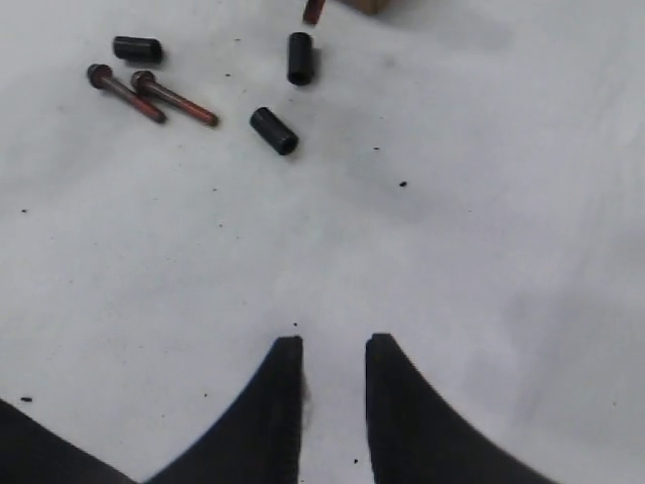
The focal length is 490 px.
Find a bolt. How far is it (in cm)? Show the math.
Position in the image: (99, 73)
Endpoints: (89, 66), (154, 121)
Apparent size = √((154 - 89)² + (121 - 66)²) = 85 px
True size ≈ 6.8 cm
Distance = focal length × true size / apparent size = 490 × 6.8 / 85 = 39.2 cm
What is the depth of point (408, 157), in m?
0.339
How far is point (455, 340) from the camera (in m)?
0.298
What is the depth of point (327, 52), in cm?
37.5
